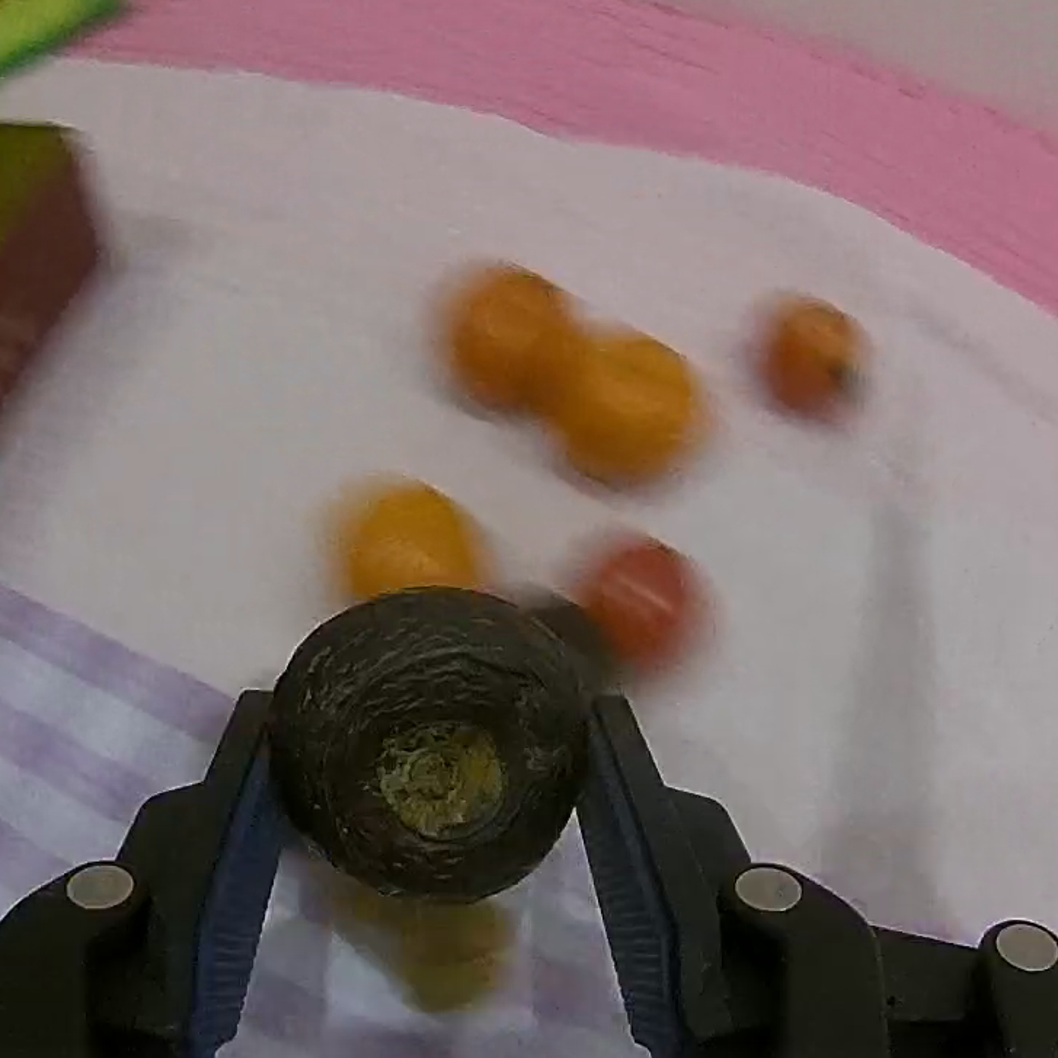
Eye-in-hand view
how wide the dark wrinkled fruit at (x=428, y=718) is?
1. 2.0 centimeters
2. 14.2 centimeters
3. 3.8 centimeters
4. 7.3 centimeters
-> 3
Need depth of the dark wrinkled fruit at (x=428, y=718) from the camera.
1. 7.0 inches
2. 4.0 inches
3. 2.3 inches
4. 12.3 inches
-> 2
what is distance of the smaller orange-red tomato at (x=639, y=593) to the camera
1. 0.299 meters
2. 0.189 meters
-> 2
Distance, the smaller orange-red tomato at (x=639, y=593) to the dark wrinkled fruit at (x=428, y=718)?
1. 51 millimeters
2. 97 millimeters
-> 2
